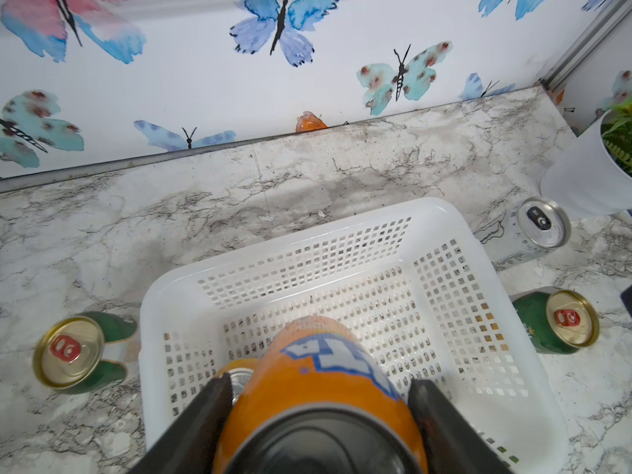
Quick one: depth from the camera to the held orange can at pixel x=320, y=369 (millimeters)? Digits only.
72
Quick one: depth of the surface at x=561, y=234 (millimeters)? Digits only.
259
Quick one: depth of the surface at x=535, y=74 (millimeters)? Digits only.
522
